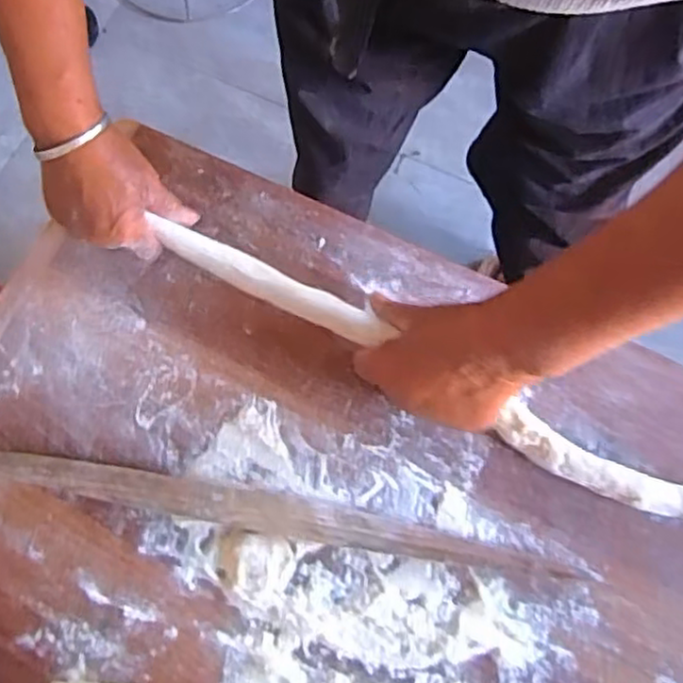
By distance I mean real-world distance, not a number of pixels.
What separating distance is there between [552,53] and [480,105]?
0.748m

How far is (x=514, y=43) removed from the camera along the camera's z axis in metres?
0.477

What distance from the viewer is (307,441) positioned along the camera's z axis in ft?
1.639

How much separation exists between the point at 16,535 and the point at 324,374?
0.239m

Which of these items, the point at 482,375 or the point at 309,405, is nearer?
the point at 482,375

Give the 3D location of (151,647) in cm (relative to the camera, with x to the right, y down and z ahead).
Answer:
(-12.4, 19.1, 46.1)

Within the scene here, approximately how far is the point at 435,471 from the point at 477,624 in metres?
0.093

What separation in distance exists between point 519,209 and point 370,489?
0.511 meters

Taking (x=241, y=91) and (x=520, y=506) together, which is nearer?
(x=520, y=506)

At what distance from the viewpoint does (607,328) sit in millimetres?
381

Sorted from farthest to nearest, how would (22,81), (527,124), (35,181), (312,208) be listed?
(35,181) > (527,124) > (312,208) > (22,81)

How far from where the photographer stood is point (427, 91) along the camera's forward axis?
653 millimetres

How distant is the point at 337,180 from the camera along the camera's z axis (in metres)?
0.702

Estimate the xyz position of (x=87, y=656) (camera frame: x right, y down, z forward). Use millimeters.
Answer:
(-165, 197, 457)

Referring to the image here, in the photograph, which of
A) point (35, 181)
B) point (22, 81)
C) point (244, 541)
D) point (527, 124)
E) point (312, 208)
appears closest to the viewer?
point (22, 81)

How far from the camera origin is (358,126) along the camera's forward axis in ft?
2.088

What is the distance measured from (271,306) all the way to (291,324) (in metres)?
0.020

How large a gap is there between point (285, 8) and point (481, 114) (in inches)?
26.97

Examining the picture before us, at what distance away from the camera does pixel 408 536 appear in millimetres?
474

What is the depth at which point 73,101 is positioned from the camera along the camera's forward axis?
400mm

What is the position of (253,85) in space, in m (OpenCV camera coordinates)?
(-0.167, -0.486, 1.234)

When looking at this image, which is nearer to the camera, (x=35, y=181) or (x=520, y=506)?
(x=520, y=506)

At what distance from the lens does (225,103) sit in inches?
48.39
